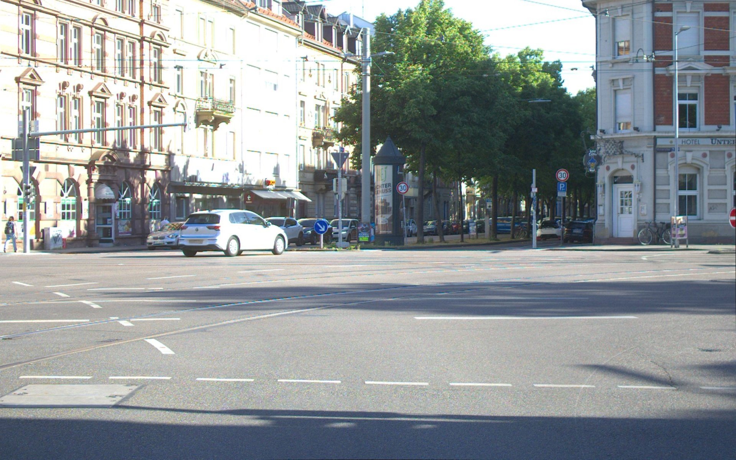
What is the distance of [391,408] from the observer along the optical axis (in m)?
9.64

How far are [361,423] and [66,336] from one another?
633 centimetres

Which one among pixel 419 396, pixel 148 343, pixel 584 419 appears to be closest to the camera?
pixel 584 419

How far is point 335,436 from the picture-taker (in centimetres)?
841

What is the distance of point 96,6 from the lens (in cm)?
6717

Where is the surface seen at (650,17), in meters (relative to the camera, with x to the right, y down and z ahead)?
(12.56, -9.11, 57.90)

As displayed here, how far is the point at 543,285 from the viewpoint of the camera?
23476 mm

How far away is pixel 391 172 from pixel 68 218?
16051 mm

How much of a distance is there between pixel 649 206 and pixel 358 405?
4981 centimetres

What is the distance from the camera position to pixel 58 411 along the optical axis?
9.10 m

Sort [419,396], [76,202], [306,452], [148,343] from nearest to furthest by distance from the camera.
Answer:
[306,452] < [419,396] < [148,343] < [76,202]

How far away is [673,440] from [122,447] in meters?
3.54

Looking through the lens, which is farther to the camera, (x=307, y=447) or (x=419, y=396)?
(x=419, y=396)

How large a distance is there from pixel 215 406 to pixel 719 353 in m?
6.28

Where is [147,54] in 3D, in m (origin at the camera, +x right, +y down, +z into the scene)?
(-12.15, -9.45, 73.01)

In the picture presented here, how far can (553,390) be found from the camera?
35.3 ft

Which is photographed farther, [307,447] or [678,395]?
[678,395]

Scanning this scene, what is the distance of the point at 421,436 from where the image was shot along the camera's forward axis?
337 inches

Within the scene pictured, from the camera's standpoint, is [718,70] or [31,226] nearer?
[718,70]

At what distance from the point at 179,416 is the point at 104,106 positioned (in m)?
60.7

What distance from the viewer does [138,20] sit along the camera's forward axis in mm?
71827

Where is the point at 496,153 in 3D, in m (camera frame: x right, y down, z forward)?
(7.53, -4.09, 75.39)

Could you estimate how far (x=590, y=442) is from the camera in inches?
332
